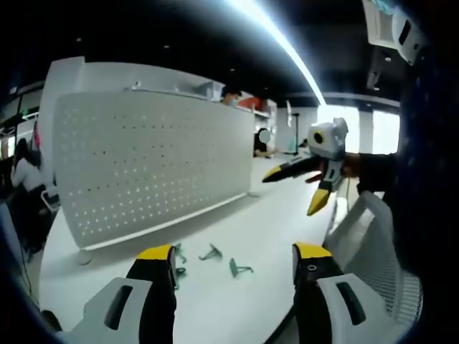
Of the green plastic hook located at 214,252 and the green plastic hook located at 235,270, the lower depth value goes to the green plastic hook located at 235,270.
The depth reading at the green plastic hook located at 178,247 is 31.6 cm.
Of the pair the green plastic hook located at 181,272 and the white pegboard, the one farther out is the white pegboard.
